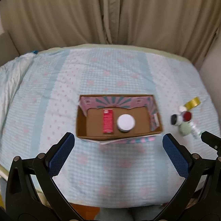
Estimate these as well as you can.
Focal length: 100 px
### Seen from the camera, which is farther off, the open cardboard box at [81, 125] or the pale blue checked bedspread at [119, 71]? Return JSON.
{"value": "pale blue checked bedspread"}

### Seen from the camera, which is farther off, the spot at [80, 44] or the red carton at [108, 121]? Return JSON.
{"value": "spot at [80, 44]"}

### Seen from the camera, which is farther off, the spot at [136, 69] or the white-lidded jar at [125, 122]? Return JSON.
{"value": "spot at [136, 69]"}

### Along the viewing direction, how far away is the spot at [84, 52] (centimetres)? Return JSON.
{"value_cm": 71.2}

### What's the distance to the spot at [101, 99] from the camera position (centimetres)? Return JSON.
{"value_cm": 42.2}

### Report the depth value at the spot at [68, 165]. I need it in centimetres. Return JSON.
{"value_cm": 36.1}

